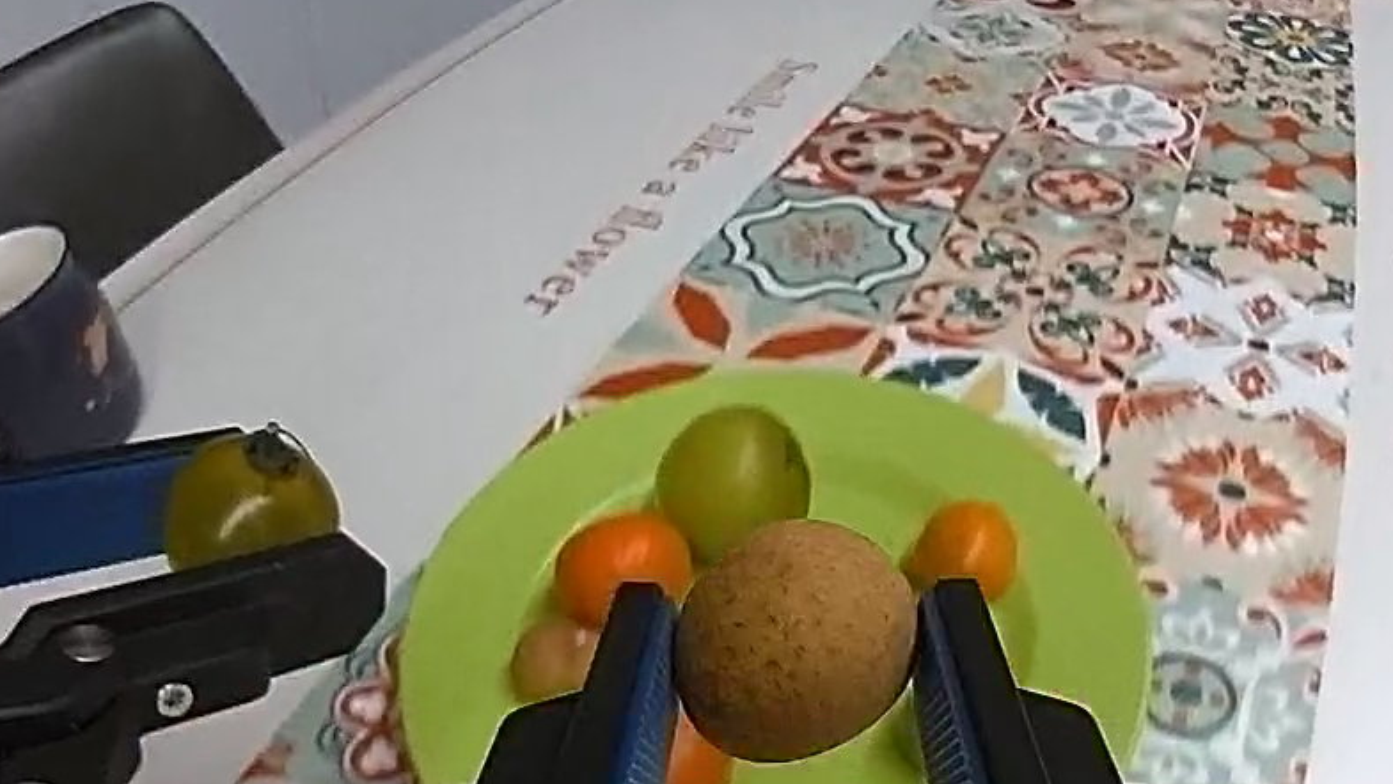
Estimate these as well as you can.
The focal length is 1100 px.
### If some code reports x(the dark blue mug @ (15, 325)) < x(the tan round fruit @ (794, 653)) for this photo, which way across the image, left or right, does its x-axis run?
Right.

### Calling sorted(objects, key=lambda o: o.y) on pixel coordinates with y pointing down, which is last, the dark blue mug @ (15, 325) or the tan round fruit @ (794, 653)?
The tan round fruit.

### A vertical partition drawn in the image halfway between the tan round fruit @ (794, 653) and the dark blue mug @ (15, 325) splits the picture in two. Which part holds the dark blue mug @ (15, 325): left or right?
Left.

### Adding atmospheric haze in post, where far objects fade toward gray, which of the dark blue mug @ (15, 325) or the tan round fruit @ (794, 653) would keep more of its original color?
The tan round fruit.

